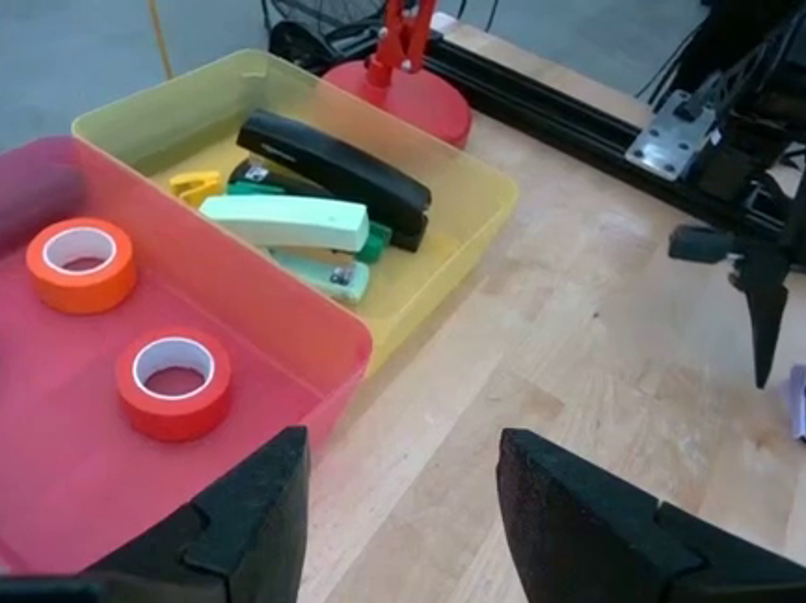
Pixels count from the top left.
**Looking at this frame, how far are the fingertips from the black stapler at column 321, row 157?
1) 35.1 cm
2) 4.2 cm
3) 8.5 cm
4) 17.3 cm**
1) 35.1 cm

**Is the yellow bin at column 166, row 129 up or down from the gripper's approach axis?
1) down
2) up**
2) up

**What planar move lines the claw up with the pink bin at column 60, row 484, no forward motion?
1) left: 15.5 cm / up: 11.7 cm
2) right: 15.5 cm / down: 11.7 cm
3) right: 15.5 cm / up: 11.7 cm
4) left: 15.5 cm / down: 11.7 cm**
4) left: 15.5 cm / down: 11.7 cm

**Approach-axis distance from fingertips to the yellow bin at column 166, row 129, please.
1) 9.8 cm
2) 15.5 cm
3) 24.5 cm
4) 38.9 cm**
4) 38.9 cm

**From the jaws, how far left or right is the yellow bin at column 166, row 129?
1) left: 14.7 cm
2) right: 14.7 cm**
1) left: 14.7 cm

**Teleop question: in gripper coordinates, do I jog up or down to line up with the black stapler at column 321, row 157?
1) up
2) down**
1) up

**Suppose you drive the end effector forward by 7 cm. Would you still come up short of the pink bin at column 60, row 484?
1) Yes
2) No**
1) Yes

